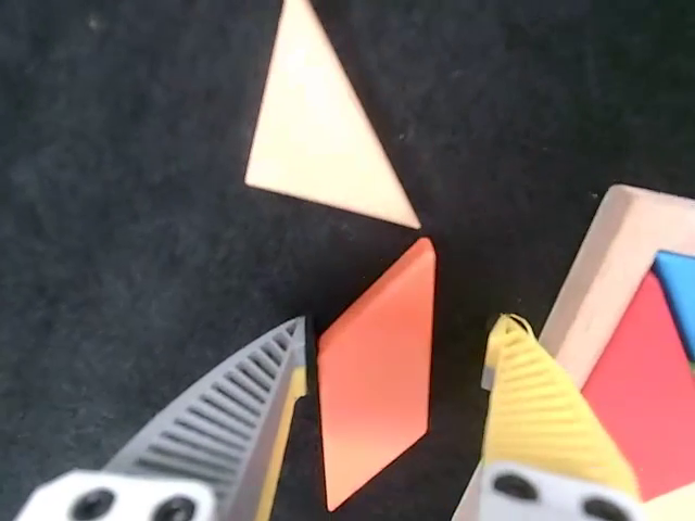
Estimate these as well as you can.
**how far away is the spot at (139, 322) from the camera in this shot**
11.3 cm.

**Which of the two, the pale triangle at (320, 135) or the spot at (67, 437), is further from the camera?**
The spot at (67, 437).

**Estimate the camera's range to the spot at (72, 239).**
10.4 cm.

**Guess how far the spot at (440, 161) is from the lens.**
10.0 cm.

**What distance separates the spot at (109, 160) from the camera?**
9.8 cm.

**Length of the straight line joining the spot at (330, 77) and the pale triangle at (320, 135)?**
1.1 cm.

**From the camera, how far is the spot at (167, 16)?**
8.7 cm.

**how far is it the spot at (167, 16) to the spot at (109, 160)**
3.0 cm.

